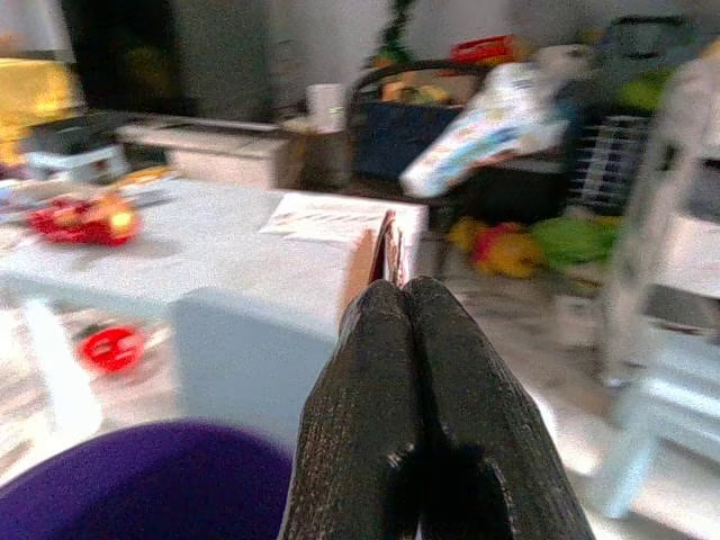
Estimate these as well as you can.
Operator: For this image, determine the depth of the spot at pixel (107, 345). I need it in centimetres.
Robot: 119.9 cm.
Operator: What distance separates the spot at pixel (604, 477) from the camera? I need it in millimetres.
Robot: 873 mm.
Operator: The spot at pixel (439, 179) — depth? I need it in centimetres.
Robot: 122.4 cm.
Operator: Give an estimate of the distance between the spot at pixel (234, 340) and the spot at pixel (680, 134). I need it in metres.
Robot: 1.060 m.
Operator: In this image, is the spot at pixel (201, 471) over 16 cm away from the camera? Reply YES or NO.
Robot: YES.
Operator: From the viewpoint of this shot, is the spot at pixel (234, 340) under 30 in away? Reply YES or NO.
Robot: YES.
